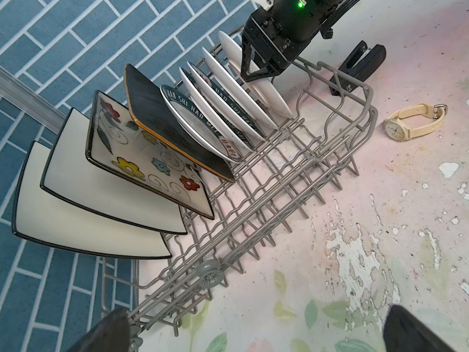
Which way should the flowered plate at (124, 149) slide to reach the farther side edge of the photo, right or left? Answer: Right
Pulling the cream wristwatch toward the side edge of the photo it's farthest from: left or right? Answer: Left
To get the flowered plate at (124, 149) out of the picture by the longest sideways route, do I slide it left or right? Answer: Right
